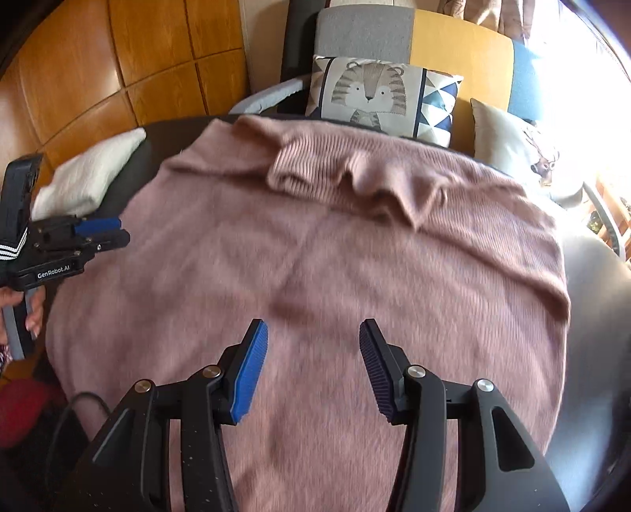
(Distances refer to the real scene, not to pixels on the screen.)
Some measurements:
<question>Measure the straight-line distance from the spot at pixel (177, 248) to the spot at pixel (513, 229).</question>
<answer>~328 millimetres</answer>
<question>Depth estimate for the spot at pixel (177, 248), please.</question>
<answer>~189 millimetres</answer>
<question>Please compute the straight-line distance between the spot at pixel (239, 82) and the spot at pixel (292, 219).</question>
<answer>~1369 millimetres</answer>
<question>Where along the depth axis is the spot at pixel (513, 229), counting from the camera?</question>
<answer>~185 millimetres</answer>
